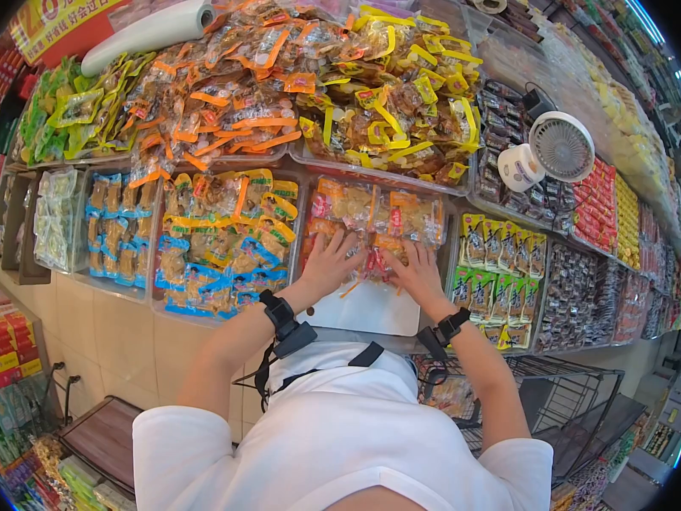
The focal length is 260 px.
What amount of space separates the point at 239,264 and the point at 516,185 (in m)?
0.504

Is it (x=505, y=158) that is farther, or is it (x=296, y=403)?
(x=505, y=158)

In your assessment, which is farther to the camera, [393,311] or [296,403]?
[393,311]

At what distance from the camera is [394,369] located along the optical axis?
386 mm

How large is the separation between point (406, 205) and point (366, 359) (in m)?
0.271

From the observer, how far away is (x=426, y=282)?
1.476ft

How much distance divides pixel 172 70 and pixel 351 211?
41.9 centimetres

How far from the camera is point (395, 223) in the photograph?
463mm

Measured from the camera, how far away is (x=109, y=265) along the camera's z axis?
0.465 m

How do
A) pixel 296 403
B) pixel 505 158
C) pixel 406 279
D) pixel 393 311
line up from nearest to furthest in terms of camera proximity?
1. pixel 296 403
2. pixel 505 158
3. pixel 406 279
4. pixel 393 311

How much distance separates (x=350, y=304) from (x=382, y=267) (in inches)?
4.41

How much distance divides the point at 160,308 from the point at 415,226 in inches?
20.91

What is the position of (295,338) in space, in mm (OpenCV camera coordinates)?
(-67, 124, 372)

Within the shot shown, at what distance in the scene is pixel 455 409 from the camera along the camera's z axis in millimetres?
821

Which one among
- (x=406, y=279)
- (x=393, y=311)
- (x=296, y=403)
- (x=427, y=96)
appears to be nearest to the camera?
(x=296, y=403)

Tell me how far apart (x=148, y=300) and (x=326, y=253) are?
0.381 metres

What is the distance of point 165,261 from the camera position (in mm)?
442

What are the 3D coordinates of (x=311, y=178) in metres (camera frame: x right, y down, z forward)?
(-0.052, -0.139, 0.460)

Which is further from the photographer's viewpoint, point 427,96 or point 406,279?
point 406,279

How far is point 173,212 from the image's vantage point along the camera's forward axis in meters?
0.440

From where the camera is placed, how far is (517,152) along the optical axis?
1.044 feet

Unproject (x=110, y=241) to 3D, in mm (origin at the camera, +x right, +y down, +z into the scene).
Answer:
(-560, -39, 456)

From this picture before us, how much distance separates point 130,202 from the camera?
0.452 metres
